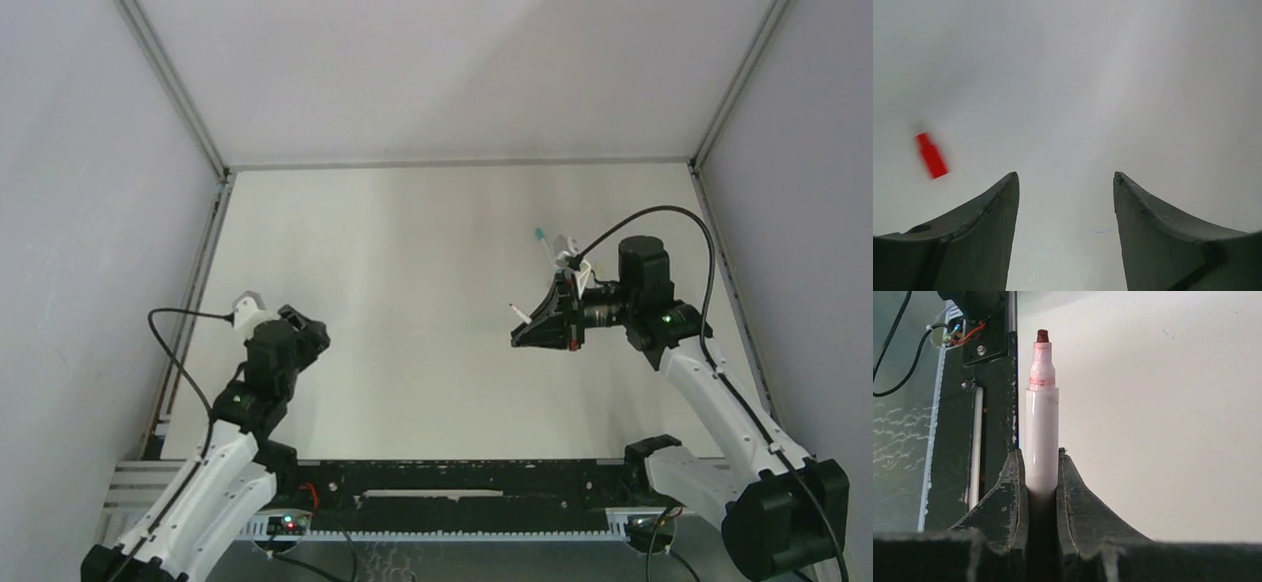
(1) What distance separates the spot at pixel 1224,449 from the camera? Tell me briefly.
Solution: Estimated at 35.6 centimeters.
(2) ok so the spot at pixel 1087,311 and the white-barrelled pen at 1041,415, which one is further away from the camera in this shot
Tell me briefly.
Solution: The spot at pixel 1087,311 is further away.
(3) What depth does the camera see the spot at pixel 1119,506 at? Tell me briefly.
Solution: 36.7 centimeters.
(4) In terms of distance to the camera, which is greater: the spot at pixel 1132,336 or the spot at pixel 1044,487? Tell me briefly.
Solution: The more distant is the spot at pixel 1132,336.
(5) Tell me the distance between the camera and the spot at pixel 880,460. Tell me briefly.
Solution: It's roughly 50.4 centimeters from the lens.
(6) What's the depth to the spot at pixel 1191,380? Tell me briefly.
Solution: Roughly 39.9 centimeters.
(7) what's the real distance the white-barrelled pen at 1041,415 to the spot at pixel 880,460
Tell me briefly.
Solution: Best guess: 48.4 centimeters.
